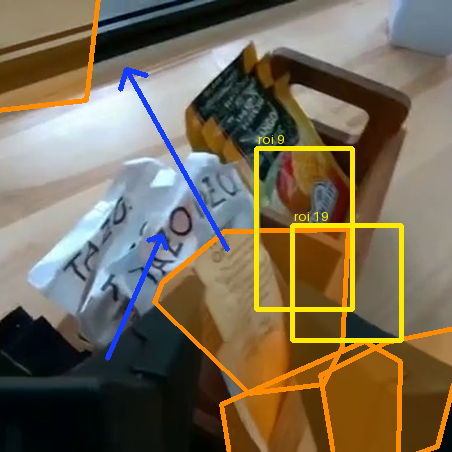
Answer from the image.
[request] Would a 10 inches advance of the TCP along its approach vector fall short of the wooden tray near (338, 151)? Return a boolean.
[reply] False
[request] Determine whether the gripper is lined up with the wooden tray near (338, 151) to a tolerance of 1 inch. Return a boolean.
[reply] False
